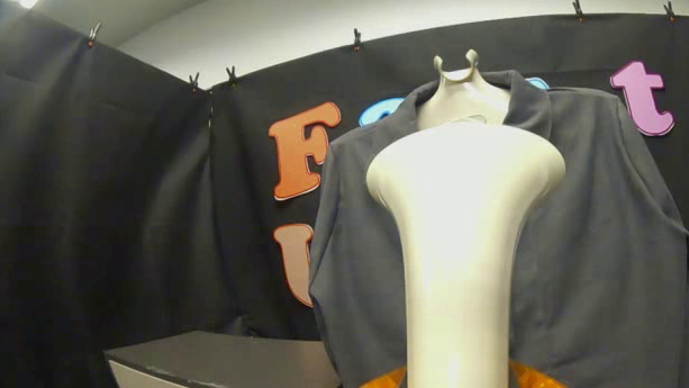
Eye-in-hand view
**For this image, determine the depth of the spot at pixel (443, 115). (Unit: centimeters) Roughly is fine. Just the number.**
44

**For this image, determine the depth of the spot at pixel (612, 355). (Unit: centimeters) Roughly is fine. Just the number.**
26

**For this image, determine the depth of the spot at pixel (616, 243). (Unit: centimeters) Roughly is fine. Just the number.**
29

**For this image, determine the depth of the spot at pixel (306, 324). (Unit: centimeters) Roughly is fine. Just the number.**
122

